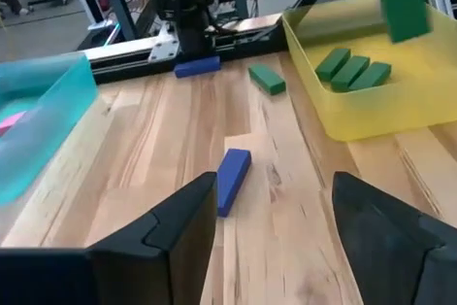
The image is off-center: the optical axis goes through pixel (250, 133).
Operator: How far is the green bar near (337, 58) from the fingertips along the camera's axes (x right, y down, z forward)? Express x, y, z in metres as the signed offset from the fingertips to it.
Robot: (0.114, -0.124, 0.335)
